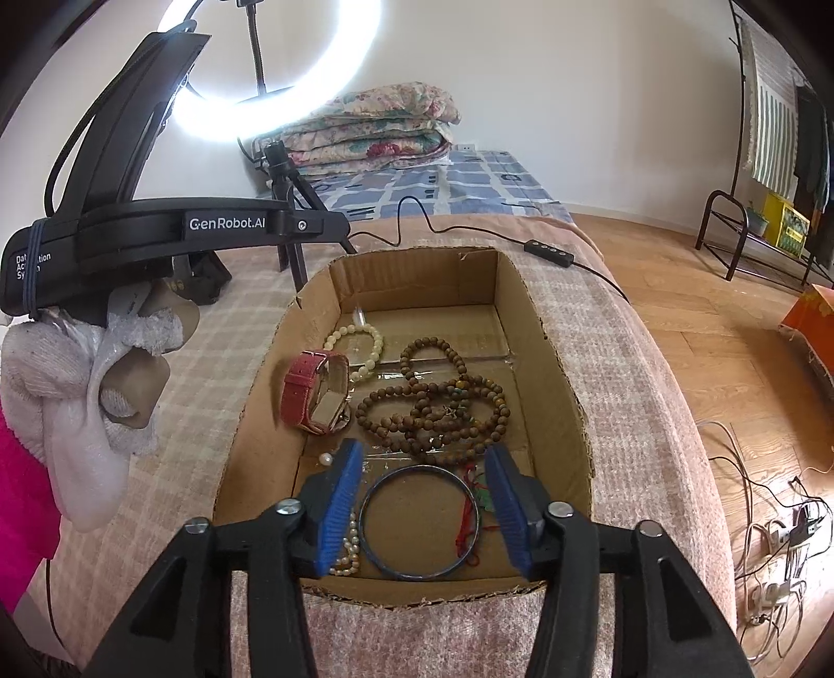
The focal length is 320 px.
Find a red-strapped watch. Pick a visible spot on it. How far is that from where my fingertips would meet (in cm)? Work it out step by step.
Where the fingertips would meet: at (422, 451), depth ≈ 12.9 cm
Red-strapped watch: at (314, 399), depth ≈ 19.6 cm
Ahead = object depth - fingertip depth = 19.6 - 12.9 = 6.7 cm
Right of the fingertips ≈ -6.8 cm
Down from the fingertips ≈ -1.3 cm
Straight-line distance = √(ahead² + right² + down²) = √(6.7² + (-6.8)² + (-1.3)²) = 9.6 cm
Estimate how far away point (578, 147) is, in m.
1.18
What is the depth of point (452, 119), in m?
0.84
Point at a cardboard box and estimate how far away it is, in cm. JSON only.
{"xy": [467, 298], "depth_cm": 30.3}
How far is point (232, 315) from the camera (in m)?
0.36
